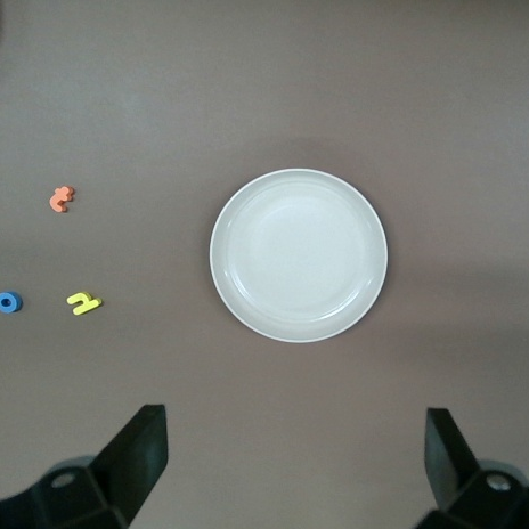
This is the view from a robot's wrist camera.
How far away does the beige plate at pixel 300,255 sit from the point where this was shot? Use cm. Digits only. 51.0
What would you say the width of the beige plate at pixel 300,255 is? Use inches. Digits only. 7.9
